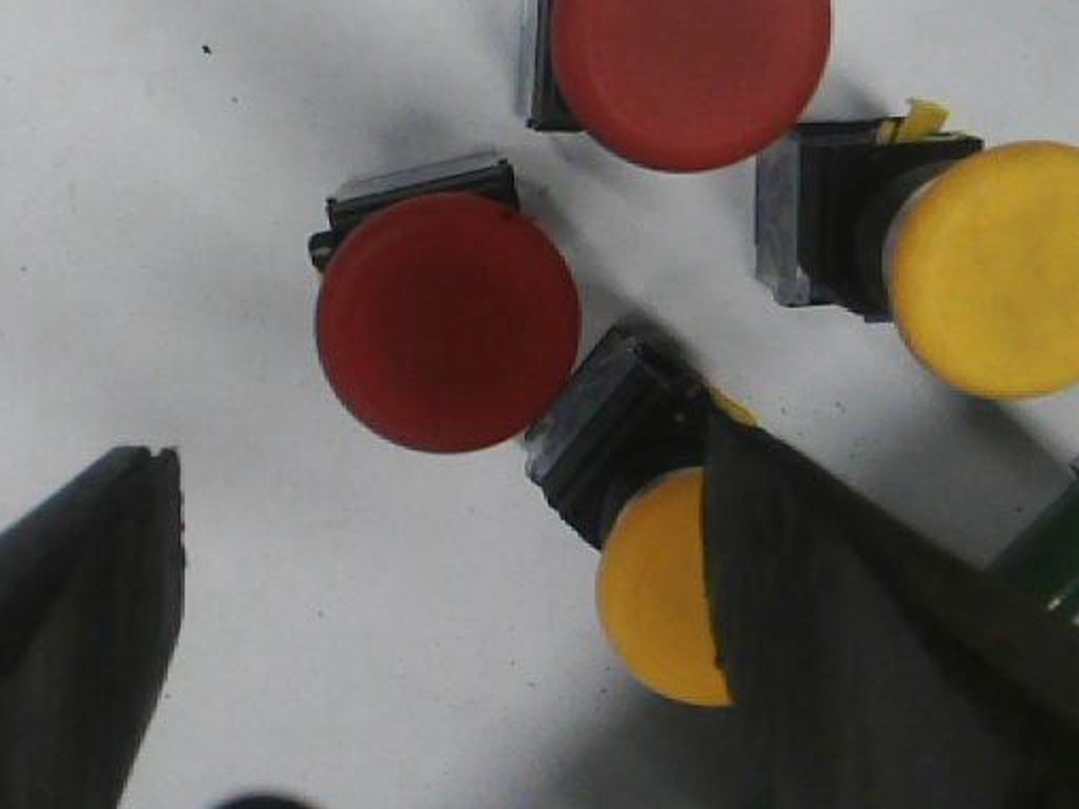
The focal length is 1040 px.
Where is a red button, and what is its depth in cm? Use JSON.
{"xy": [691, 7], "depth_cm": 14.0}
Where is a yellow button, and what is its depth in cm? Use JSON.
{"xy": [1003, 262], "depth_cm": 15.1}
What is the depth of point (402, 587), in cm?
23.7
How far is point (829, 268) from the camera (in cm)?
19.2
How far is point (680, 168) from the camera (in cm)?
14.7
